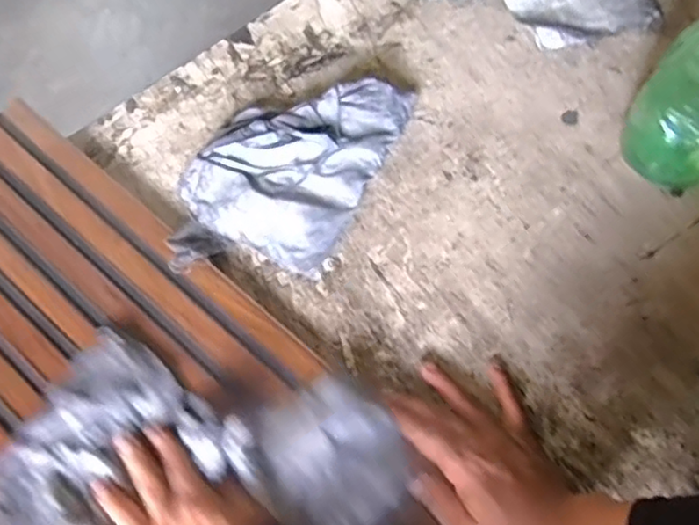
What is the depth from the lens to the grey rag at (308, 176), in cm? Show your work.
Edge pixels: (174, 270), (415, 96)
Physical size across the line of sight ~ 25.4 cm
Size in the image = sqrt((415 - 174)**2 + (270 - 96)**2) = 297 px
Focal length ~ 620 px
Depth = focal length * physical size / size in the image = 620 * 25.4 / 297 = 53.0 cm
